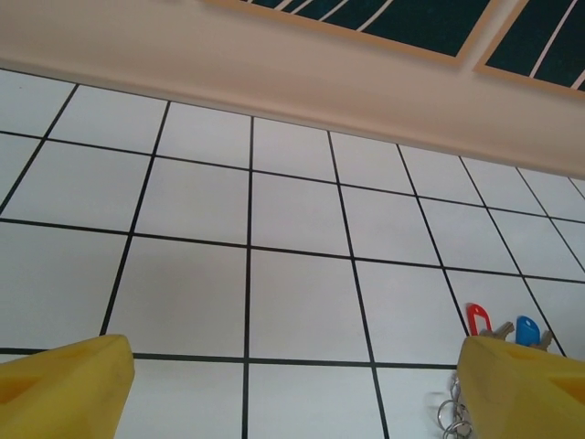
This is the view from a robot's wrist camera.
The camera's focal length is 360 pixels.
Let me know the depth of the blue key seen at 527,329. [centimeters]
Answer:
34.0 cm
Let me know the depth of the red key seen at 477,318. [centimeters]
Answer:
33.6 cm
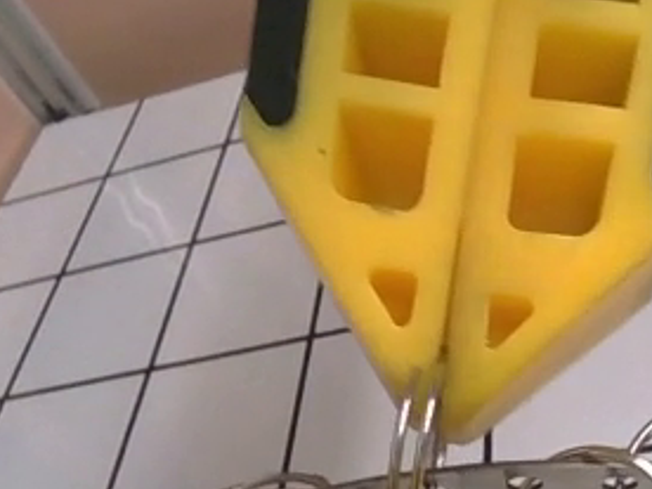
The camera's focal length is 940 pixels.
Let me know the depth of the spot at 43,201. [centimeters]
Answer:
72.9 cm
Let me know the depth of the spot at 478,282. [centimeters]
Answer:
9.8 cm
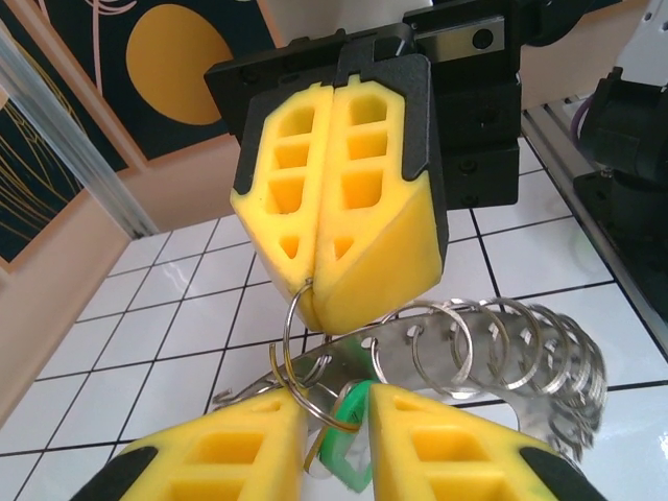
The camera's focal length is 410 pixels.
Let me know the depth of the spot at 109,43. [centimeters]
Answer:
62.6 cm
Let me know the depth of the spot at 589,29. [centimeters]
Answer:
56.1 cm
